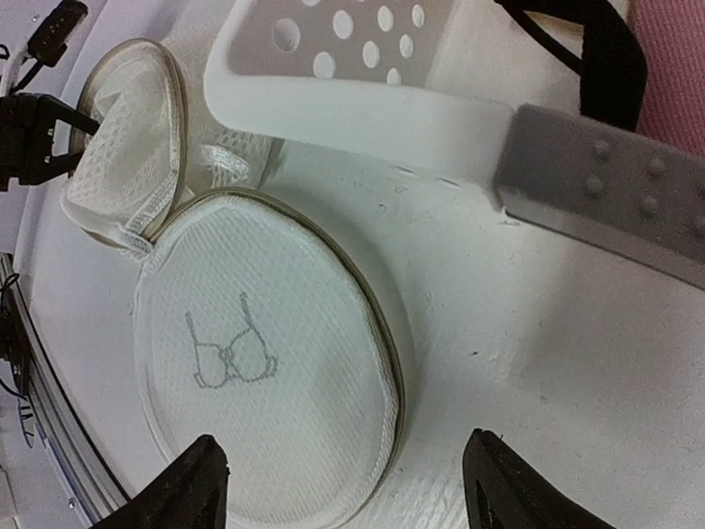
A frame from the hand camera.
the spot at (x=61, y=391)/the spot at (x=567, y=391) farther from lens - the spot at (x=61, y=391)
Distance (the spot at (x=419, y=47), the spot at (x=506, y=371)) - 0.116 m
nearest pick (the spot at (x=93, y=420), the spot at (x=506, y=371)) - the spot at (x=506, y=371)
the spot at (x=566, y=305) distance from lens - 0.102 m
depth of the spot at (x=481, y=208) - 0.120 m
distance camera to the spot at (x=419, y=47) - 0.121 m
